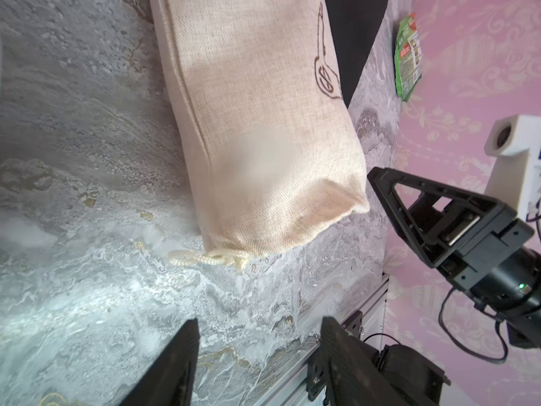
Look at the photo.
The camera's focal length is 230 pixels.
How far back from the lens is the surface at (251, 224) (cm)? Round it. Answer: 13 centimetres
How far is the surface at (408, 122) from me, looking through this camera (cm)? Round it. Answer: 62 centimetres
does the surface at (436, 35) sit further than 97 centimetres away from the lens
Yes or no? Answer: no
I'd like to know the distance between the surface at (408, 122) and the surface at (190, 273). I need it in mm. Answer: 661 millimetres
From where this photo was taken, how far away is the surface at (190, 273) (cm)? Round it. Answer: 19 centimetres
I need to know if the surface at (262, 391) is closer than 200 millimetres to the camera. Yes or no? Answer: no
